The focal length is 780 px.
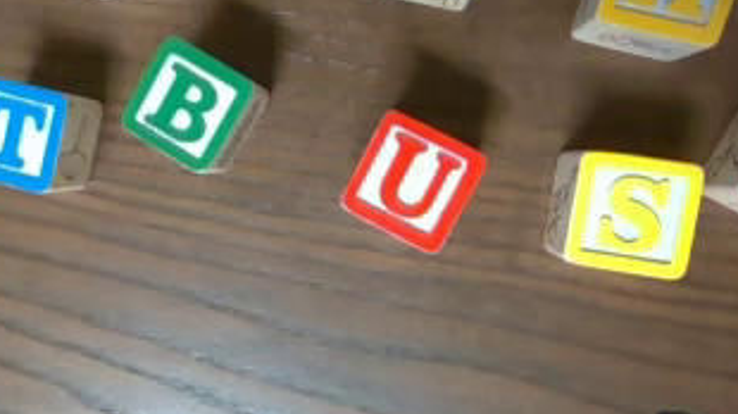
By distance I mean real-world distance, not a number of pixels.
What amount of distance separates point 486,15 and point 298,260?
0.093 meters

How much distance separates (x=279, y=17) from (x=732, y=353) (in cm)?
16.7

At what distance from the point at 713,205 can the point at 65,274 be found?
20.1 cm

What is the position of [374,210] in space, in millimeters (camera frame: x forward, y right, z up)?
(215, 1, -1)

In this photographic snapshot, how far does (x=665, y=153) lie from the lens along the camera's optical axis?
24.2 centimetres

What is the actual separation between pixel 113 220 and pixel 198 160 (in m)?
0.052

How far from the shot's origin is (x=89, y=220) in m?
0.247

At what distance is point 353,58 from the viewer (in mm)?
243

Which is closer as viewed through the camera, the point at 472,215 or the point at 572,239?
the point at 572,239

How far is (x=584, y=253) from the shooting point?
214mm

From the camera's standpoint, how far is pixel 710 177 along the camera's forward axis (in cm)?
23.3

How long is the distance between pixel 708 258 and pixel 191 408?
0.536ft

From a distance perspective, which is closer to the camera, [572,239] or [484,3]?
[572,239]

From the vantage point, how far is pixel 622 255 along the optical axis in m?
0.214

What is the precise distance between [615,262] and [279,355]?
103 mm

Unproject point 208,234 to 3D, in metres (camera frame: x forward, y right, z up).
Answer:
(0.247, -0.053, -0.009)

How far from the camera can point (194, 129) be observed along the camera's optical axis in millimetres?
215

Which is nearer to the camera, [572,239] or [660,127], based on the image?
[572,239]

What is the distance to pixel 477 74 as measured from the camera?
242mm

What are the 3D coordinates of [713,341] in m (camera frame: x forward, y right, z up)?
(0.245, 0.098, -0.039)

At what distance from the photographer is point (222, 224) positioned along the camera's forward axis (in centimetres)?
24.6
